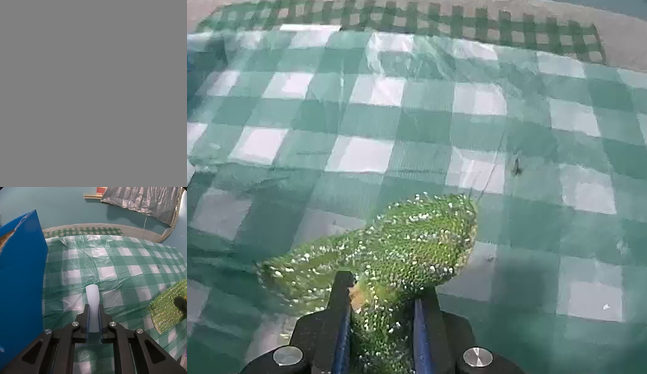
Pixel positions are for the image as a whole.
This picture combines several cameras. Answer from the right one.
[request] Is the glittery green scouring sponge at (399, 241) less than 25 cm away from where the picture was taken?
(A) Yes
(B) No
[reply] (A) Yes
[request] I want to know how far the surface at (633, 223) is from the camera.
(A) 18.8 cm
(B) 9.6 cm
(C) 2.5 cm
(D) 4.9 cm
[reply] (A) 18.8 cm
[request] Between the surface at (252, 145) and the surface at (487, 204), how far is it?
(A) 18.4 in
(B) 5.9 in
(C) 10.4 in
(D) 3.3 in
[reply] (B) 5.9 in
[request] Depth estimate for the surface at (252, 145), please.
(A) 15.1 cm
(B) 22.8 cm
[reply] (B) 22.8 cm
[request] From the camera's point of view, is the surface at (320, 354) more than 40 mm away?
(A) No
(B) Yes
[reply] (B) Yes
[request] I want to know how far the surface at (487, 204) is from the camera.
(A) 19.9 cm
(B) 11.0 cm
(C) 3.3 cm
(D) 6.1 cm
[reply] (A) 19.9 cm
